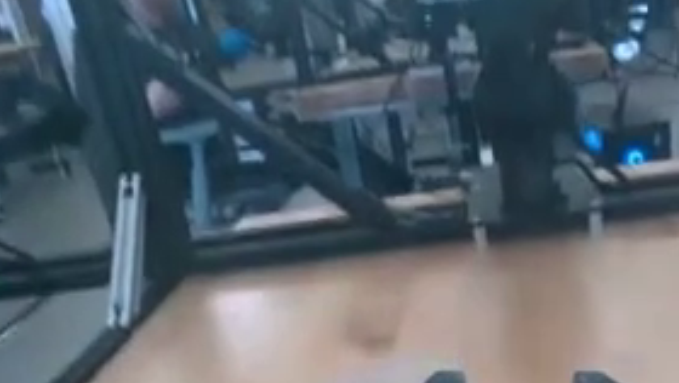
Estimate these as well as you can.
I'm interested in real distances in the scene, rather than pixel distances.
The distance separating point (488, 330) and point (238, 369) is roughly 18.2 cm.
Seen from the camera, point (120, 185) lies further off than point (469, 345) by about 24.8 cm.
In the depth comparison of point (197, 350) and point (229, 284), the closer one is point (197, 350).
The range from the camera to point (488, 330) is 54.1 cm.
From point (197, 350) to point (120, 185) it is 22.3 cm.
